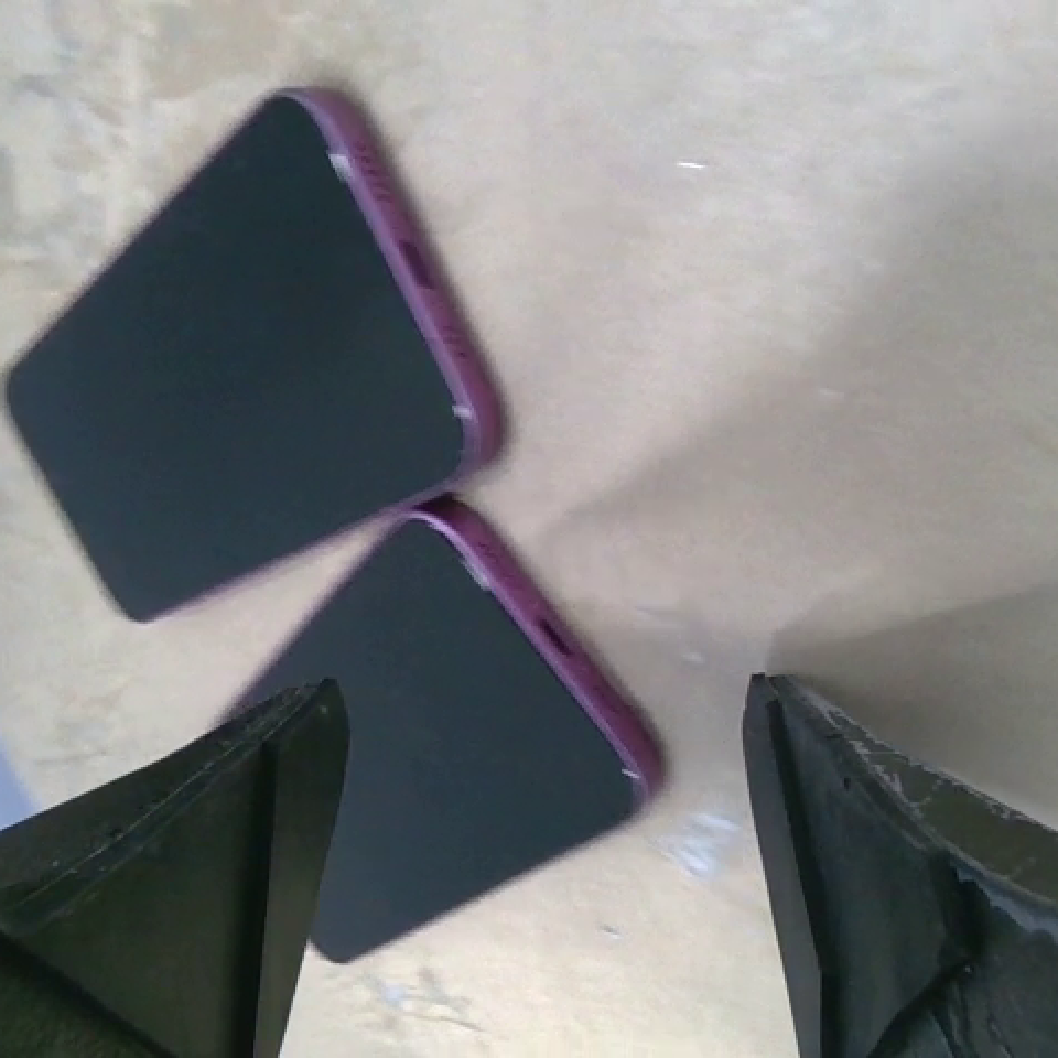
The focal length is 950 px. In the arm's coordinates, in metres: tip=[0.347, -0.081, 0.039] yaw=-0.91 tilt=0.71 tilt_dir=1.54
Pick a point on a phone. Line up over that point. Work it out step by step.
Phone: at (250, 395)
Spot straight below the gripper: (623, 641)
Error right in the picture ~ -0.080 m
Error up in the picture ~ 0.033 m
Picture right, in the arm's axes = (cos(yaw), sin(yaw)) = (cos(-0.91), sin(-0.91)) = (0.614, -0.790)
Picture up, in the arm's axes = (-sin(yaw), cos(yaw)) = (0.790, 0.614)
Move = error right * picture right + error up * picture up = -0.080 * (0.614, -0.790) + 0.033 * (0.790, 0.614) = (-0.023, 0.083) m
Target = tip + move = (0.347, -0.081) + (-0.023, 0.083) = (0.324, 0.002) m
Length of the move = sqrt((-0.023)**2 + 0.083**2) = 0.086 m
Already lined up (within 0.02 m)? 0.086 >= 0.02, so no
